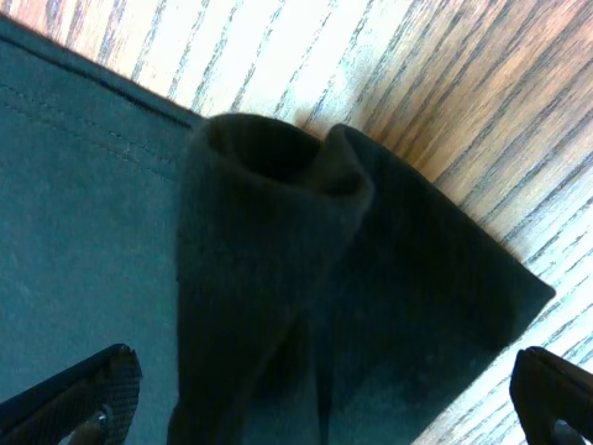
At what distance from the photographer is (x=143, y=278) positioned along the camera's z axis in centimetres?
14.0

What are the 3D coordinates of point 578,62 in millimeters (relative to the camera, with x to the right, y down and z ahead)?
(71, -40, 94)

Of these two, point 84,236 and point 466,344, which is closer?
point 466,344

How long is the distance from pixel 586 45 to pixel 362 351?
104 mm

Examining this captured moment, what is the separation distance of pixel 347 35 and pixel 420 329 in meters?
0.09

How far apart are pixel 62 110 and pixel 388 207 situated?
105 millimetres

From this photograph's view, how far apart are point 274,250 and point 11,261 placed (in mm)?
103

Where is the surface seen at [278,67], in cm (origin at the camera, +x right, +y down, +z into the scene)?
(-0.5, -4.3, 11.1)

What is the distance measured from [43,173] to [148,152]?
0.04 meters

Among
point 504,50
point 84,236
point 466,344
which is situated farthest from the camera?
point 84,236

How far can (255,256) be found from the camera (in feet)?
0.38

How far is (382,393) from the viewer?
129mm

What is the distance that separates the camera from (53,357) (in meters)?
0.16

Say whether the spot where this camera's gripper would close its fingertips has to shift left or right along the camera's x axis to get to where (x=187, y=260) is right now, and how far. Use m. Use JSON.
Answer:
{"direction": "left", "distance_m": 0.040}

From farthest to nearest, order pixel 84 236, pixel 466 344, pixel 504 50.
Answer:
pixel 84 236 > pixel 466 344 > pixel 504 50

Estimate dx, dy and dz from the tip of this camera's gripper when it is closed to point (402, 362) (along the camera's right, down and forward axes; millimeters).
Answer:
(27, 10, 30)

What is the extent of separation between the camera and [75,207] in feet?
0.45

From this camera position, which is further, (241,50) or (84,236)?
(84,236)

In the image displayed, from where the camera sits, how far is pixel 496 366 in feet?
0.40

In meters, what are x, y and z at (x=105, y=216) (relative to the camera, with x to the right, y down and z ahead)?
(-0.063, -0.002, 0.137)

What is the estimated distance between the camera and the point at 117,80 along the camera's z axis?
4.81 inches

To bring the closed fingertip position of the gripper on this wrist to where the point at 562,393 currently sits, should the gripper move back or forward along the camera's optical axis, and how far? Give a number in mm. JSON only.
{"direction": "back", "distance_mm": 22}

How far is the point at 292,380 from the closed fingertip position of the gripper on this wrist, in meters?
0.04

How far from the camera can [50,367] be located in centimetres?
16.1

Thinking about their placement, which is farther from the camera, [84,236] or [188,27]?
[84,236]

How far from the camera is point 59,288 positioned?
14.9 centimetres

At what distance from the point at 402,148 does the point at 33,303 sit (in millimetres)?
142
